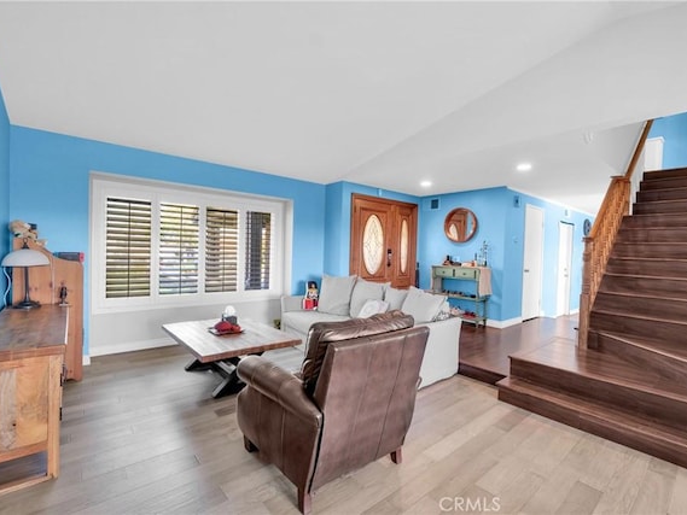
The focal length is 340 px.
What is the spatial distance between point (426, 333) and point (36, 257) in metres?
3.04

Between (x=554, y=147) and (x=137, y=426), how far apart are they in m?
4.49

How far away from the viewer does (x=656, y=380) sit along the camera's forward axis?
2.58 metres

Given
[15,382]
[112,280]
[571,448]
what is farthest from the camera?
[112,280]

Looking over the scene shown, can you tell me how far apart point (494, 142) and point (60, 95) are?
3.98 meters

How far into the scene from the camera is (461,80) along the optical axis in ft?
10.6

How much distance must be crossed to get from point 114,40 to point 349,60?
170 centimetres

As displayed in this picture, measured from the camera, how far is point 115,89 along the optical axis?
115 inches

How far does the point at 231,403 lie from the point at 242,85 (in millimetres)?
2755

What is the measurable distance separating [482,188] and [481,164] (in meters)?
1.55

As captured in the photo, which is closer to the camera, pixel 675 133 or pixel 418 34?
pixel 418 34

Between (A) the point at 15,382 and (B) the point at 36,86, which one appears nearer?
(A) the point at 15,382

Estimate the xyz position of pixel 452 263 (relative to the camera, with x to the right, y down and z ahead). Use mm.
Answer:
(1957, 109, 5964)

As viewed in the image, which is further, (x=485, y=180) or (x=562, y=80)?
(x=485, y=180)

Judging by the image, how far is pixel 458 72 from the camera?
10.2 ft

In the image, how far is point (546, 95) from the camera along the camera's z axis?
3.11m

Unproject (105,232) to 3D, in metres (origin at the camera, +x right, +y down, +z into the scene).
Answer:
(-2.74, -0.29, 4.03)

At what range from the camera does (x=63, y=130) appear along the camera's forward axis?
3.51 meters

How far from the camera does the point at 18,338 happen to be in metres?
2.05

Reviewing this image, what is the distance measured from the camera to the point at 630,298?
333 cm

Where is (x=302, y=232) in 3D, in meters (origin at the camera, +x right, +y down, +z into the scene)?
(-0.64, -0.40, 5.44)

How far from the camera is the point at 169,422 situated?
2546mm

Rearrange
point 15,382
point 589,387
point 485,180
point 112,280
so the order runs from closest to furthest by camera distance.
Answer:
point 15,382, point 589,387, point 112,280, point 485,180
